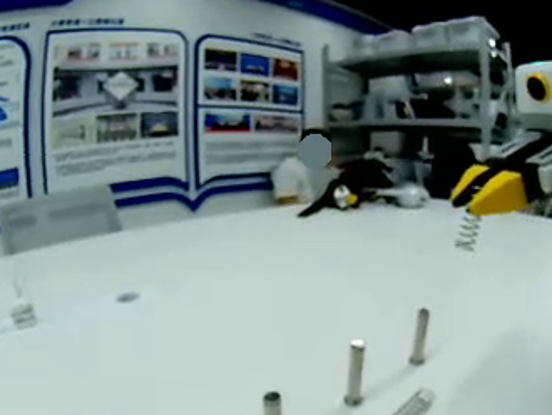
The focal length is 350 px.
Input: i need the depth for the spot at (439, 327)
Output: 38.6 cm.
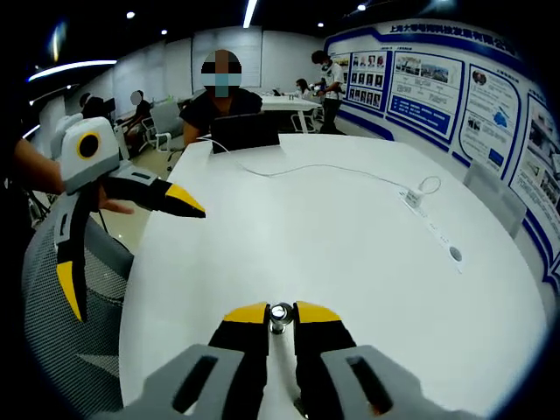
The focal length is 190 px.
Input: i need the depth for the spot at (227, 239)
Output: 27.6 cm.
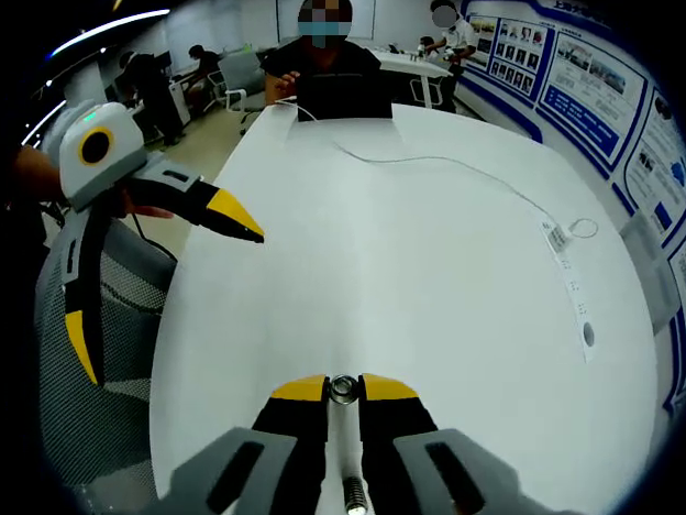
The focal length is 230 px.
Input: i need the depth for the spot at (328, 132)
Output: 43.2 cm.
